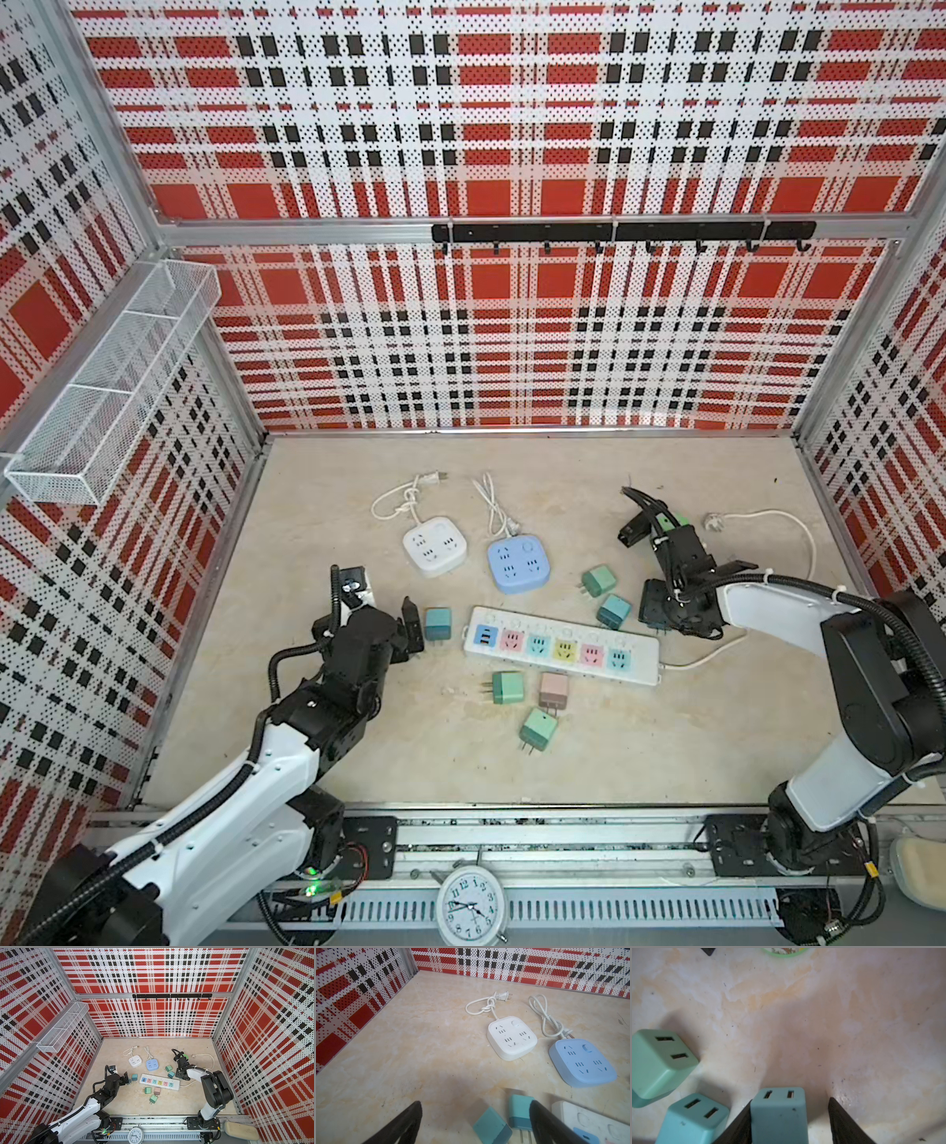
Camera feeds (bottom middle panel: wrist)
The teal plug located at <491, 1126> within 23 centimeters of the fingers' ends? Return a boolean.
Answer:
True
